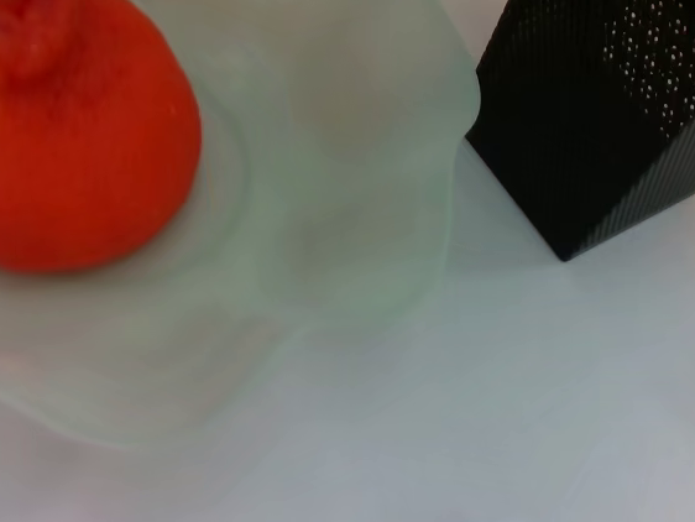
[request] Estimate depth: the orange located at (66, 128). Roughly is fine.
[reply] 0.20 meters
[request] Any idea how far the pale-green fruit plate located at (336, 150) is from the orange located at (66, 128)? Roughly is fine.
[reply] 0.09 meters
[request] distance camera the pale-green fruit plate located at (336, 150)
Roughly is fine.
[reply] 0.26 meters
[request] What's the distance to the surface at (578, 217) from the camera position? Roughly is fine.
[reply] 0.25 meters
[request] What's the range from the camera to the surface at (426, 288)? Roughly is fine.
[reply] 0.23 meters
[request] I'm checking: the surface at (90, 316) further than 0.42 meters from the camera?
[reply] no
[request] Estimate how far from the lens the surface at (100, 225) is. Roughly is fine.
[reply] 0.22 meters
